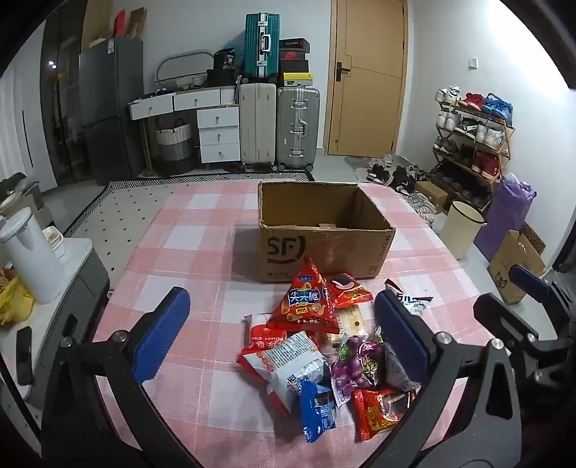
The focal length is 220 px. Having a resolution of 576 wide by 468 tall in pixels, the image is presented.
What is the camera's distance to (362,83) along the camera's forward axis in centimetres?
205.1

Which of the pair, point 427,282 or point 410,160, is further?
point 410,160

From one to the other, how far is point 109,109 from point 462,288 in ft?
8.001

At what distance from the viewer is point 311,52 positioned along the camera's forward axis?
5.850 feet

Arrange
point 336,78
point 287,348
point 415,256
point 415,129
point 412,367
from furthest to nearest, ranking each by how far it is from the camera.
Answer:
point 415,129, point 336,78, point 415,256, point 287,348, point 412,367

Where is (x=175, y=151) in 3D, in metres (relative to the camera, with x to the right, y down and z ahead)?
(-0.934, -0.667, 1.704)

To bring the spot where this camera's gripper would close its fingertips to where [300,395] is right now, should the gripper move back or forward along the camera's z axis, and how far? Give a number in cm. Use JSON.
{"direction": "forward", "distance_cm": 3.3}

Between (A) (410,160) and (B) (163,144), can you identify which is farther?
(A) (410,160)

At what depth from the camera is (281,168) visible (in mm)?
1915

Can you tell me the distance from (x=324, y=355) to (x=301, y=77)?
6.518 feet

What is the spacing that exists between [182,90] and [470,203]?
8.016 feet

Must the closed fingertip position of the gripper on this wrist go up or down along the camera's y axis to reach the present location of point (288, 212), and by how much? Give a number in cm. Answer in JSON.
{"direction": "up", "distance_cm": 6.6}

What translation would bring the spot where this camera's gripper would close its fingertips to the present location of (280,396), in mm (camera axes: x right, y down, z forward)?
(-2, 133, 46)

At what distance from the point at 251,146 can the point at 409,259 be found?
5.471ft

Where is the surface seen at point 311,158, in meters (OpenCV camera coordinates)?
(0.255, -0.621, 1.922)

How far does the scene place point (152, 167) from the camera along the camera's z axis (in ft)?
6.136

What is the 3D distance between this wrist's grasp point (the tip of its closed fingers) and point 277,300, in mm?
201

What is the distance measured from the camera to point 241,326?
0.280m

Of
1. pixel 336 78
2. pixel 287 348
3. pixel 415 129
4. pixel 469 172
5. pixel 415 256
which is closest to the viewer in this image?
pixel 287 348

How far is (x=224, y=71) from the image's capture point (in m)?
1.430

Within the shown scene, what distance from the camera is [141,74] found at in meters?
1.513

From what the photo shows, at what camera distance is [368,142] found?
2.508 m

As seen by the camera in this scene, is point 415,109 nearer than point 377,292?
No

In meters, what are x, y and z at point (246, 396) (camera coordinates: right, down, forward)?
(-0.041, 0.191, 0.199)

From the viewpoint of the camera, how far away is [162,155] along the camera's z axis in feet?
5.673

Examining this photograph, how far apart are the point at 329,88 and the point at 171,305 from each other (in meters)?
2.575

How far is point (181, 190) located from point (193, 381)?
0.537 meters
